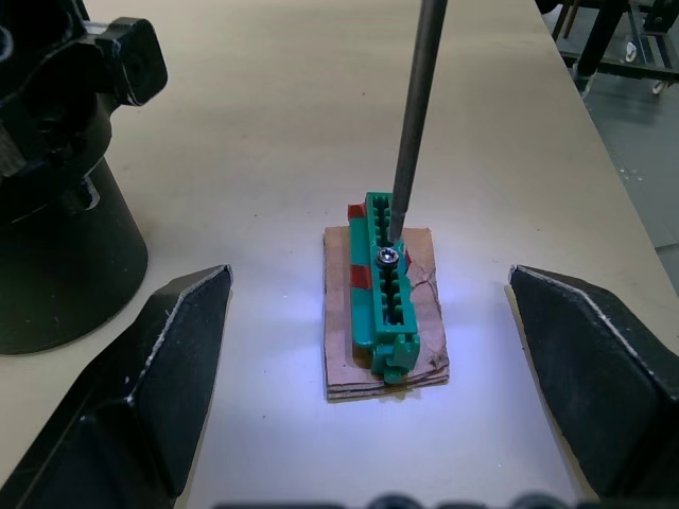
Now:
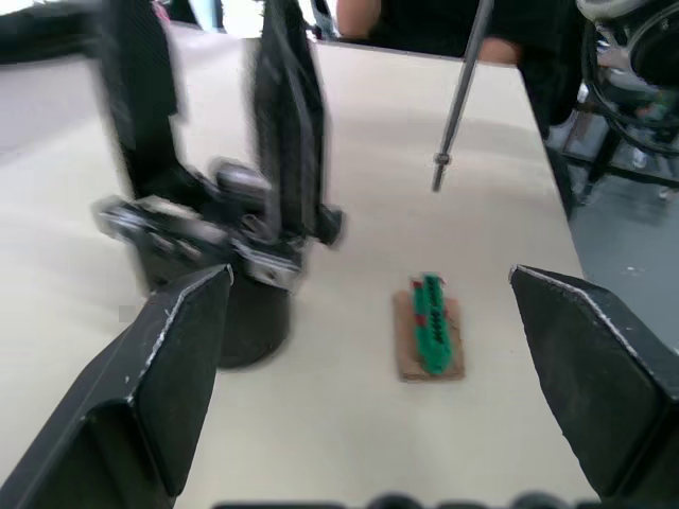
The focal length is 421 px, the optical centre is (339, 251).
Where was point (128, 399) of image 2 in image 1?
on the gripper
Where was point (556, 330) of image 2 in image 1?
on the gripper
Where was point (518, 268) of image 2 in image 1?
on the gripper
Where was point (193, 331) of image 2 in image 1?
on the gripper
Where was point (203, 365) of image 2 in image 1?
on the gripper
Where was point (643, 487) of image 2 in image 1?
on the gripper
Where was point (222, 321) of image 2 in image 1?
on the gripper
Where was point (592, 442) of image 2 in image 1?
on the gripper
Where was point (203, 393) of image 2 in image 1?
on the gripper
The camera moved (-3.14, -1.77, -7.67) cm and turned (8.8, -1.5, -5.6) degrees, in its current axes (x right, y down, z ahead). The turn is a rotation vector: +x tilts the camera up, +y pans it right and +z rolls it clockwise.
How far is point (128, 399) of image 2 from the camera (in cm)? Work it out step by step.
Match in image 1: it moves with the camera, so can't triangulate
Estimated depth ≈ 5.7 cm
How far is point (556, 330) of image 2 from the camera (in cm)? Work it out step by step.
Match in image 1: it moves with the camera, so can't triangulate
Estimated depth ≈ 8.2 cm
